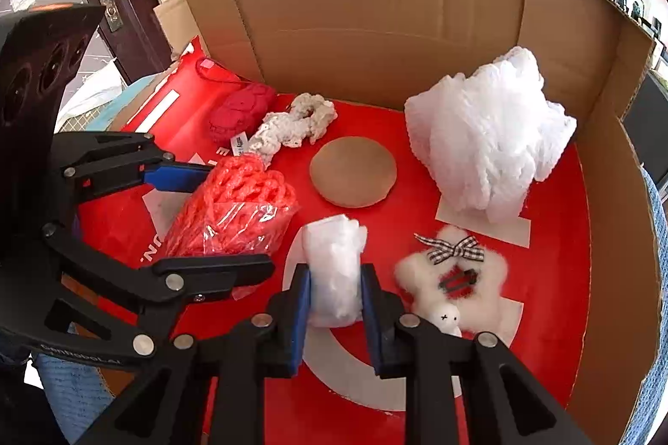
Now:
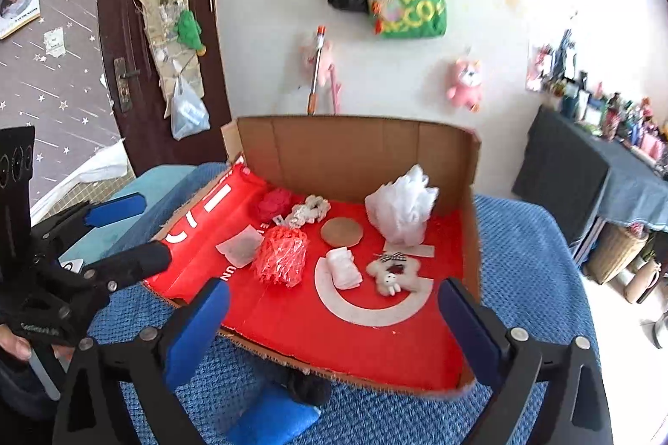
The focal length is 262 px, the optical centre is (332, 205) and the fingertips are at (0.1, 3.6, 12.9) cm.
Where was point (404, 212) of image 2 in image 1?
[503, 153]
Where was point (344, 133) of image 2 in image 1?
out of view
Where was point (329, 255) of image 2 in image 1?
[314, 232]
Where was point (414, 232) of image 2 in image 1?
[517, 200]
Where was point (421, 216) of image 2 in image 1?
[538, 168]
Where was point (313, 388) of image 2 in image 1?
out of view
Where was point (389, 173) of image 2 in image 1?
[461, 56]
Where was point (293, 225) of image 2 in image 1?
[256, 154]
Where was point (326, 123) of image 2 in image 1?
out of view
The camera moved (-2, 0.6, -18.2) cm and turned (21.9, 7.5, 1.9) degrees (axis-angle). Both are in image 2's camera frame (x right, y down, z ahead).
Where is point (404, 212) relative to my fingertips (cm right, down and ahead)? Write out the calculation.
In image 1: (503, 153)
Lens distortion: too large to triangulate
Depth: about 28.3 cm
Right of the camera = (x - centre x) * depth / focal length = (404 - 332) * 28.3 / 262 = 7.8 cm
Down from the camera = (y - centre y) * depth / focal length = (212 - 205) * 28.3 / 262 = 0.8 cm
From the fingertips = (right, down, depth) - fingertips = (7.8, 0.8, 28.3) - (0.1, 3.6, 12.9) = (7.7, -2.8, 15.4) cm
If I closed now, would that point be between the fingertips? no
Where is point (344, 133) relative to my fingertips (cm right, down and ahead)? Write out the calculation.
In image 1: out of view, so can't triangulate
Depth: about 34.1 cm
Right of the camera: about 1.5 cm
Down from the camera: about -9.6 cm
From the fingertips = (right, down, depth) - fingertips = (1.5, -9.6, 34.1) - (0.1, 3.6, 12.9) = (1.4, -13.2, 21.2) cm
If I closed now, would that point be between the fingertips? no
